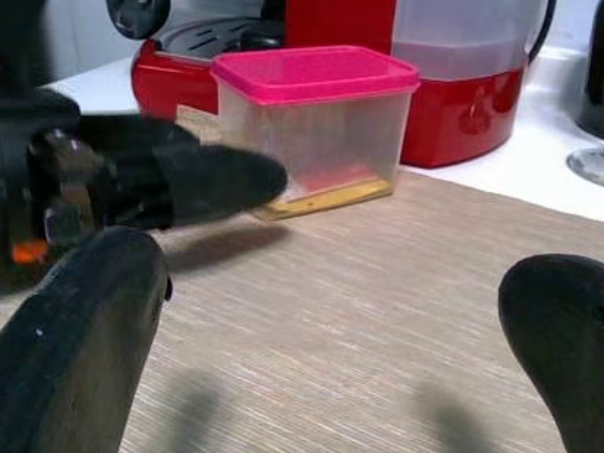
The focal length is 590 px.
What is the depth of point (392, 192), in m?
0.315
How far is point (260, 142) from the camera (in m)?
0.262
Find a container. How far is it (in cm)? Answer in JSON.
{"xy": [323, 109], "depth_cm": 26.3}
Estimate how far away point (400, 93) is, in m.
0.282
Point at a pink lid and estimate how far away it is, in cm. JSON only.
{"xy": [310, 74], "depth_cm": 27.6}
